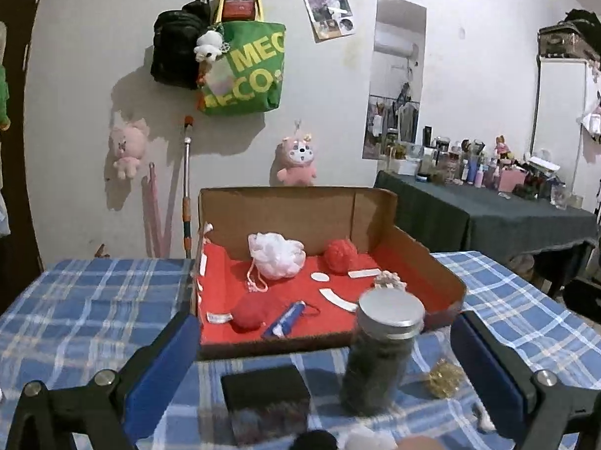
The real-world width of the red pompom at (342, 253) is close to 2.3in.
